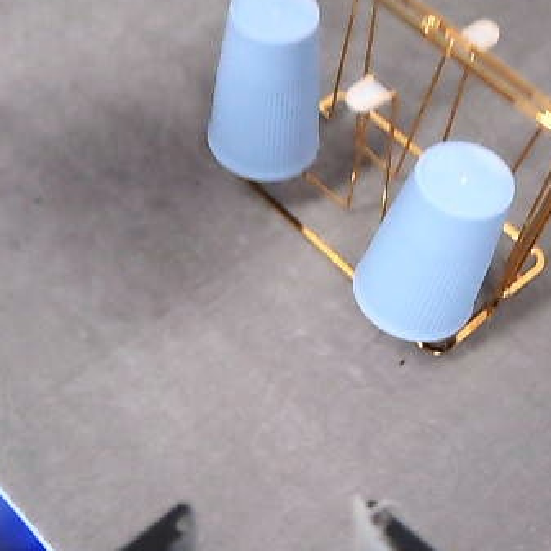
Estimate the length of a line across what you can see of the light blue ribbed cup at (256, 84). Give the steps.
True size ≈ 6.7 cm
Endpoints: (216, 83), (319, 86)
Apparent size = sqrt((319 - 216)^2 + (86 - 83)^2) = 103 px
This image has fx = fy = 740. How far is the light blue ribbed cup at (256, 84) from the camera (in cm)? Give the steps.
Distance from the camera = focal length * true size / apparent size = 740 * 6.7 / 103 = 48.1 cm
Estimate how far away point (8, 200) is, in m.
0.558
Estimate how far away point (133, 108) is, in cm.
60.5
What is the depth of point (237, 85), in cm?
46.4
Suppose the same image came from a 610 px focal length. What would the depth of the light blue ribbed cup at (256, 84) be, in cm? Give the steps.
Distance from the camera = focal length * true size / apparent size = 610 * 6.7 / 103 = 39.7 cm
